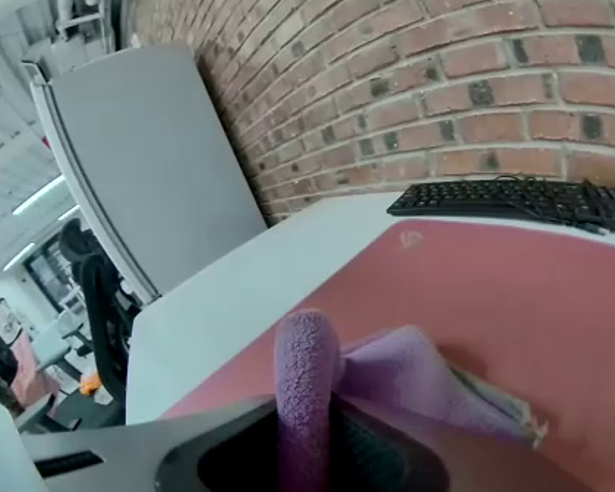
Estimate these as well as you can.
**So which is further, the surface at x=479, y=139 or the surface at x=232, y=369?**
the surface at x=479, y=139

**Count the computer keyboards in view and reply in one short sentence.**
There is one keyboard.

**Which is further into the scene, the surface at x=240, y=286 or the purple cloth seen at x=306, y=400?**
the surface at x=240, y=286

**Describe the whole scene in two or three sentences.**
A gripper holds a fuzzy purple cloth over a white table with a pinkish-red mat on it. A black keyboard with a cable lies at the back of the table, in front of a brick wall. To the left are a large grey panel and an office area with dark chairs and ceiling lights.

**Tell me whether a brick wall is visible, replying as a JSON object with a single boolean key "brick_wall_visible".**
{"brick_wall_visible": true}

